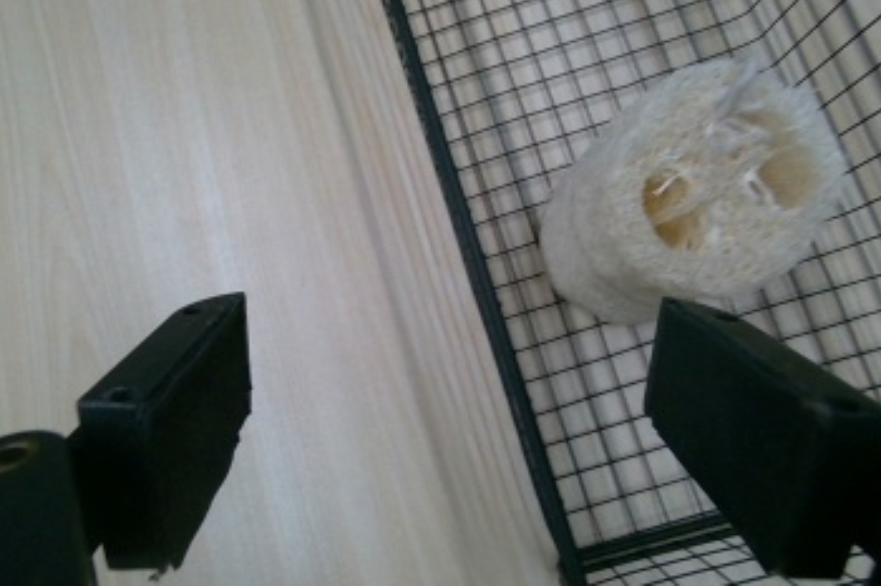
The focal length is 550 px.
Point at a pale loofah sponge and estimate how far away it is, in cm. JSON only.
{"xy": [690, 207], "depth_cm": 14.6}
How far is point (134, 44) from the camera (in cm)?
26.0
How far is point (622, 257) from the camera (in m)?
0.147
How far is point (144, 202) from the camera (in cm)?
24.7
